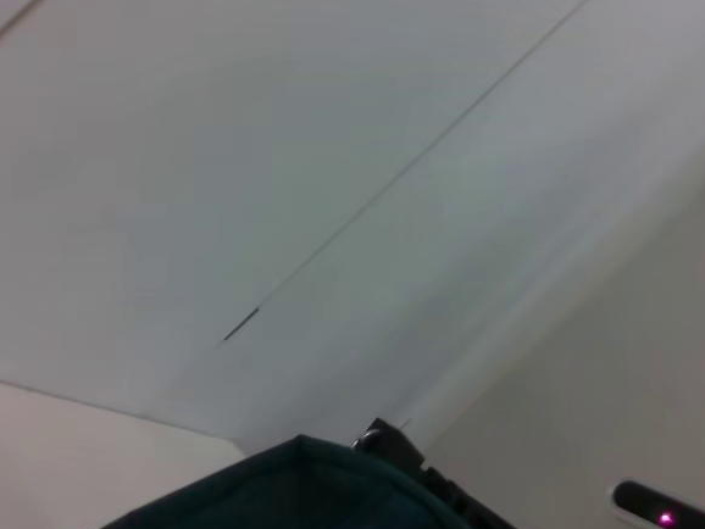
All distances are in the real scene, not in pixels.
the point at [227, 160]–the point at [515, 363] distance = 123.6 centimetres
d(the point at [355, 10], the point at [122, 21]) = 16.4 centimetres
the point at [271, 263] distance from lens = 63.6 centimetres
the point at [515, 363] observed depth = 162.0 centimetres
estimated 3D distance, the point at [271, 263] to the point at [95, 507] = 23.2 centimetres
